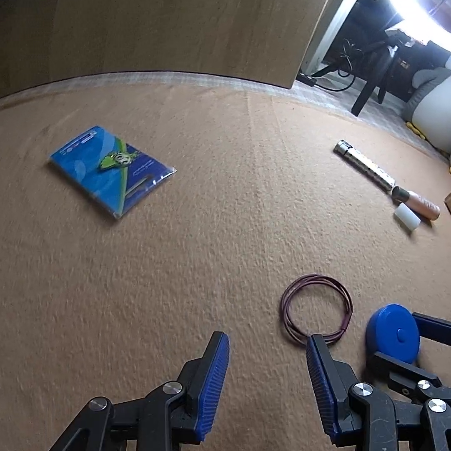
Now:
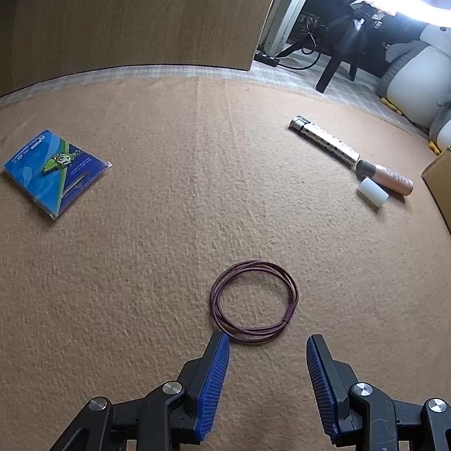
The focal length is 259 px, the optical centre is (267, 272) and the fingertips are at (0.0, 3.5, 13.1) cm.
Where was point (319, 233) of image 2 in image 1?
[366, 253]
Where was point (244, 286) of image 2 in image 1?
[308, 297]
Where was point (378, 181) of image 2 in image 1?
[411, 206]
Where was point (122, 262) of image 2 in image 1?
[195, 269]
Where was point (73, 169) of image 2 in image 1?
[135, 170]
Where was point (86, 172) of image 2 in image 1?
[150, 174]
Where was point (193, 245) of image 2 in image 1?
[263, 257]
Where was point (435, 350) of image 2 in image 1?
out of view
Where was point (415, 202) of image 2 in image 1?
[440, 226]
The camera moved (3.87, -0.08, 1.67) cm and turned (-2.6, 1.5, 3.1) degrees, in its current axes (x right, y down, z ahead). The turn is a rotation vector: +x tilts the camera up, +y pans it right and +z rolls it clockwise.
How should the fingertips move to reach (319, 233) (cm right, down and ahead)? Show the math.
Match in image 1: (366, 253)
Lens distortion: too large to triangulate
Depth ~ 19.6 cm
Right of the camera ~ 4.1 cm
Down from the camera ~ -3.0 cm
Offset = (right, down, depth) - fingertips = (4.1, -3.0, 19.6) - (0.0, 3.5, 13.1) = (4.1, -6.5, 6.5) cm
Between the fingers? no
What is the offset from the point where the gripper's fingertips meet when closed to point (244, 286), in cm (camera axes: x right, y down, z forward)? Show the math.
Match in image 1: (308, 297)
Lens distortion: small
Without the rotation = (308, 297) rotated by (2.6, -1.5, -3.1) degrees = (302, 283)
Shift in x = 302 - 244 = 58 px
Pixels from centre = 302 - 267 = 35 px
Depth = (focal length * move right - pixels from centre * move ahead) / shift = (259 * 3.87 - 35 * 1.67) / 58 = (1002.33 - 58.45) / 58 = 943.88 / 58 = 16.3 cm
Right of the camera = (x - centre x) * depth / focal length = (244 - 267) * 16.3 / 259 = -1.4 cm
Down from the camera = (y - centre y) * depth / focal length = (286 - 272) * 16.3 / 259 = 0.9 cm
Offset = (right, down, depth) - fingertips = (-1.4, 0.9, 16.3) - (0.0, 3.5, 13.1) = (-1.4, -2.6, 3.2) cm
Between the fingers? no
